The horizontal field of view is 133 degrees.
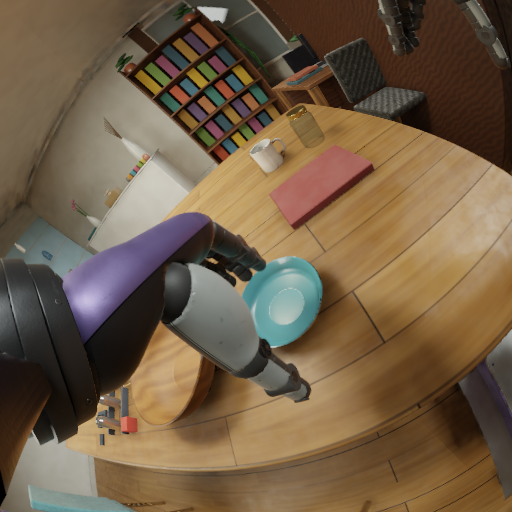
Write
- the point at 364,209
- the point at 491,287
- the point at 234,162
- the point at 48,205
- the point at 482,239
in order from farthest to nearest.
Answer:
the point at 48,205 > the point at 234,162 > the point at 364,209 > the point at 482,239 > the point at 491,287

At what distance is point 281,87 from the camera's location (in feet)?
5.158

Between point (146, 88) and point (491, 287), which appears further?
point (146, 88)

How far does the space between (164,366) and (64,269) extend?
11.711 ft

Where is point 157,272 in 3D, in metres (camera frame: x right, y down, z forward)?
(-0.053, 0.009, 0.111)

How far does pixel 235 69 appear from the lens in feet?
7.874

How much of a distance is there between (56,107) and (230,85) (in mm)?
3030

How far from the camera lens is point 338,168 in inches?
19.96

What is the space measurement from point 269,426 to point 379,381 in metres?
0.200

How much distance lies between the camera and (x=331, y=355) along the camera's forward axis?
12.50 inches

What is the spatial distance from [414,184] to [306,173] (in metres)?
0.299

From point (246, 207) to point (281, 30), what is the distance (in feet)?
13.106

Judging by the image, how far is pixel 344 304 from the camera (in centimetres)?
35.2

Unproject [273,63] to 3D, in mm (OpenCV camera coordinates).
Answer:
(306, -3362, 2802)

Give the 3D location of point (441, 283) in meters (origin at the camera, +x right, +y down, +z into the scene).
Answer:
(0.289, 0.043, 0.255)

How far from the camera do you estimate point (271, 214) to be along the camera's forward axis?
62.0 cm

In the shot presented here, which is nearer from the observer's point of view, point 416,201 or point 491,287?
point 491,287

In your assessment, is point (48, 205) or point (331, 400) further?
point (48, 205)

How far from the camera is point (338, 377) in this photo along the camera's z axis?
289 millimetres

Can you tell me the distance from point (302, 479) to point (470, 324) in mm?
1090

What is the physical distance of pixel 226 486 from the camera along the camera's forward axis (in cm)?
79.1

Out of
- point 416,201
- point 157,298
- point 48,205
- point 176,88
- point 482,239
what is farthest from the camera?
point 48,205

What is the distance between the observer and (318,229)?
0.480 metres
